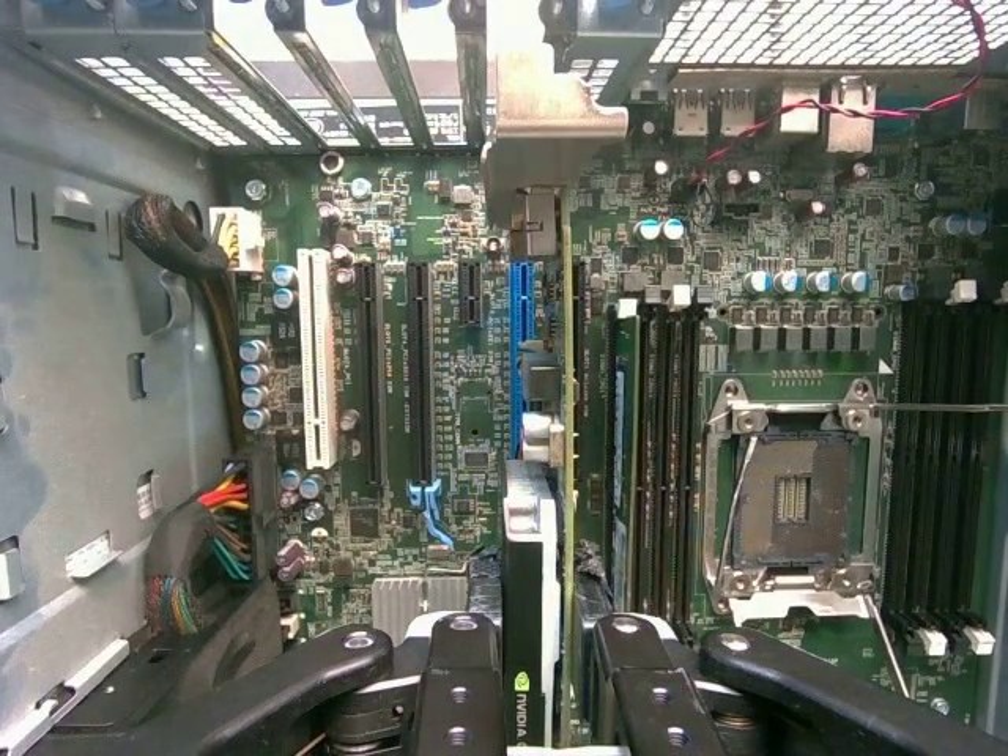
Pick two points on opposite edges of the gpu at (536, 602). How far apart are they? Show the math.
True size ≈ 1.2 cm
Edges: (503, 602), (559, 602)
Size in pixels = 559 - 503 = 56 px
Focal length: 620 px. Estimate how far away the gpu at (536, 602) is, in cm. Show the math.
Distance from the camera = focal length · true size / size in pixels = 620 · 1.2 / 56 = 13.3 cm
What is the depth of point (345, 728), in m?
0.092
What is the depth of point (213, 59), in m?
0.152
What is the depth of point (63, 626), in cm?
15.8
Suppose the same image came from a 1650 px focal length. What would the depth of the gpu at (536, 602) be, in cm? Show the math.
Distance from the camera = focal length · true size / size in pixels = 1650 · 1.2 / 56 = 35.4 cm
